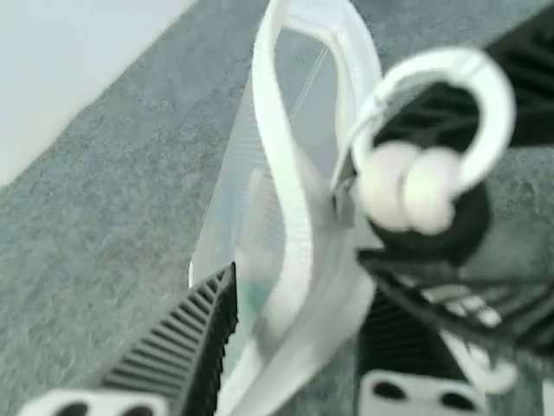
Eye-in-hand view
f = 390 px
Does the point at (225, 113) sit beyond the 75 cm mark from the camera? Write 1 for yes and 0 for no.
0
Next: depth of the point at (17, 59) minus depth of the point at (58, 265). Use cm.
7.7
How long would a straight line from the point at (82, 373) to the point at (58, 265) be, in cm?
10.1
